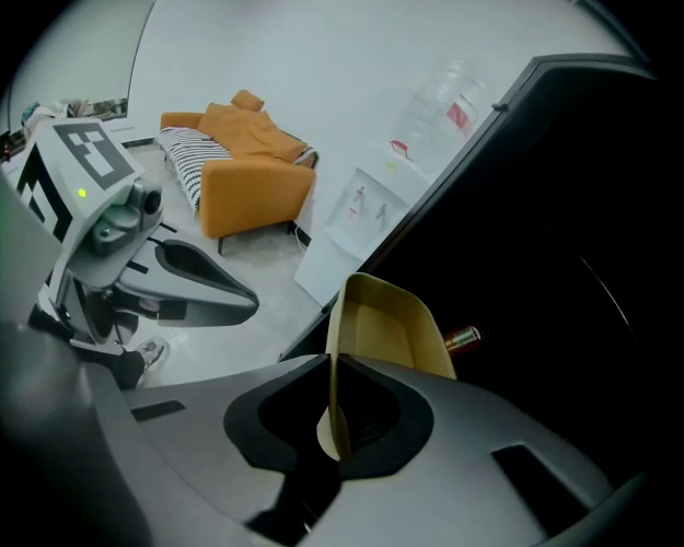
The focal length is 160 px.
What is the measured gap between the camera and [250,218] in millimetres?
826

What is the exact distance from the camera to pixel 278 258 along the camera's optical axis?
103.5cm

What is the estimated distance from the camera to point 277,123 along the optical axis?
905 millimetres

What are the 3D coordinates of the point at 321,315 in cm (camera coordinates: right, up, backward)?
(-4.3, -8.8, -33.5)

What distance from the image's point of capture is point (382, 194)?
1.802 ft

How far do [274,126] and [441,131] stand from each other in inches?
37.99

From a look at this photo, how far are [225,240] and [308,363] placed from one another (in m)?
1.115

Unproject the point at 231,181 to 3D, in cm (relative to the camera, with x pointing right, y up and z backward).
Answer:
(-47.3, 39.7, -57.4)

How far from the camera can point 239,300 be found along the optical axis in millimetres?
118

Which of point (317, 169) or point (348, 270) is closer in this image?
point (348, 270)

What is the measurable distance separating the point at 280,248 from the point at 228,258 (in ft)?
1.165

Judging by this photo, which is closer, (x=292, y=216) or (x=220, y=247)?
(x=220, y=247)

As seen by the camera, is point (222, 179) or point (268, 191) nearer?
point (222, 179)

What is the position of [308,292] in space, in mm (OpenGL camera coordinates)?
(-203, -115, -970)

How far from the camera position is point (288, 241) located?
1.178 meters

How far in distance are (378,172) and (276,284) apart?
0.761 m

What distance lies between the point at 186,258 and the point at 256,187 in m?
0.782

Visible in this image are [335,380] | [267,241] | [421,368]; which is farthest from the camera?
[267,241]

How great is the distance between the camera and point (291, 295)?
910 millimetres

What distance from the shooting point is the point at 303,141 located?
2.920 ft

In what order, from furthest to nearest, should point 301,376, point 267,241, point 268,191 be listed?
point 267,241
point 268,191
point 301,376

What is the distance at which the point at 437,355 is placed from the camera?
0.144m

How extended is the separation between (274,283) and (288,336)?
1.031 feet
